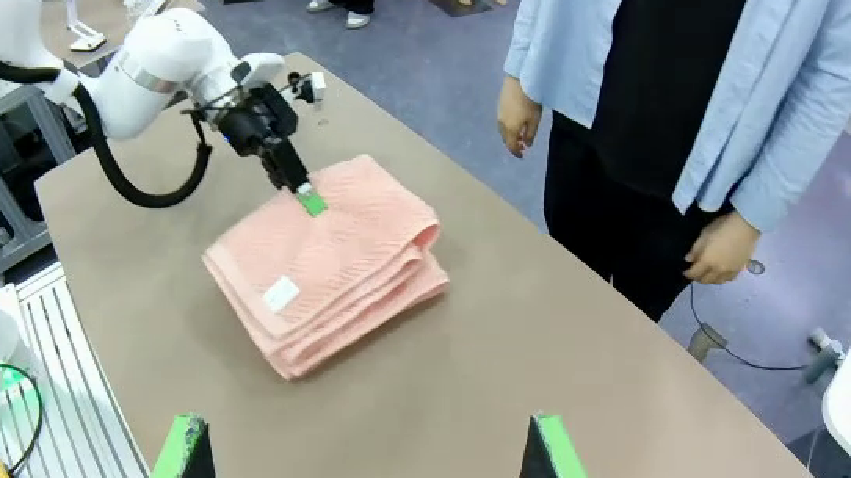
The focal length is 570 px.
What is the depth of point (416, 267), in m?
0.66
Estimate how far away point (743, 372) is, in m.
1.46
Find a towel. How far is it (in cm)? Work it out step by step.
Pixel: (326, 267)
Endpoints: (238, 316), (424, 204)
Apparent size = √((424 - 238)² + (316 - 204)²) = 217 px
True size ≈ 25.8 cm
Depth = focal length · true size / apparent size = 570 · 25.8 / 217 = 67.8 cm
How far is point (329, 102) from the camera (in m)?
0.98
